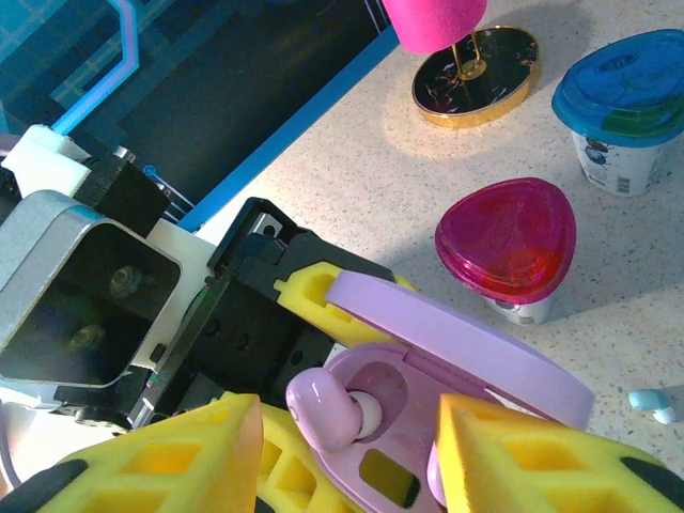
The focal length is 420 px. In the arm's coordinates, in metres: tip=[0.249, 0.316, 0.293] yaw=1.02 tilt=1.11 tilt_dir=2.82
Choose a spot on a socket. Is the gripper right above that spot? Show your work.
Socket: at (384, 382)
Where the gripper would land: (355, 419)
Offset right in the image ≈ 0.006 m
Offset up in the image ≈ 0.009 m
Image right, in the arm's axes = (cos(yaw), sin(yaw)) = (cos(1.02), sin(1.02)) = (0.523, 0.852)
Image up, in the arm's axes = (-sin(yaw), cos(yaw)) = (-0.852, 0.523)
Move = offset right × image right + offset up × image up = 0.006 × (0.523, 0.852) + 0.009 × (-0.852, 0.523) = (-0.005, 0.010) m
Target = tip + move = (0.249, 0.316) + (-0.005, 0.010) = (0.244, 0.326) m
Length of the move = √((-0.005)² + 0.010²) = 0.011 m
Lined up (within 0.02 m)? 0.011 < 0.02, so yes
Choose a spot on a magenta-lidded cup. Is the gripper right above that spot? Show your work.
Magenta-lidded cup: at (506, 241)
Where the gripper would land: (355, 419)
Offset right in the image ≈ 0.042 m
Offset up in the image ≈ 0.151 m
Image right, in the arm's axes = (cos(yaw), sin(yaw)) = (cos(1.02), sin(1.02)) = (0.523, 0.852)
Image up, in the arm's axes = (-sin(yaw), cos(yaw)) = (-0.852, 0.523)
Move = offset right × image right + offset up × image up = 0.042 × (0.523, 0.852) + 0.151 × (-0.852, 0.523) = (-0.107, 0.115) m
Target = tip + move = (0.249, 0.316) + (-0.107, 0.115) = (0.142, 0.431) m
Length of the move = √((-0.107)² + 0.115²) = 0.157 m
Lined up (within 0.02 m)? 0.157 ≥ 0.02, so no
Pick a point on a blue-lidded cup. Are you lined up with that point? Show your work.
Blue-lidded cup: at (625, 91)
Where the gripper would land: (355, 419)
Offset right in the image ≈ 0.151 m
Offset up in the image ≈ 0.253 m
Image right, in the arm's axes = (cos(yaw), sin(yaw)) = (cos(1.02), sin(1.02)) = (0.523, 0.852)
Image up, in the arm's axes = (-sin(yaw), cos(yaw)) = (-0.852, 0.523)
Move = offset right × image right + offset up × image up = 0.151 × (0.523, 0.852) + 0.253 × (-0.852, 0.523) = (-0.137, 0.261) m
Target = tip + move = (0.249, 0.316) + (-0.137, 0.261) = (0.112, 0.577) m
Length of the move = √((-0.137)² + 0.261²) = 0.295 m
Lined up (within 0.02 m)? 0.295 ≥ 0.02, so no
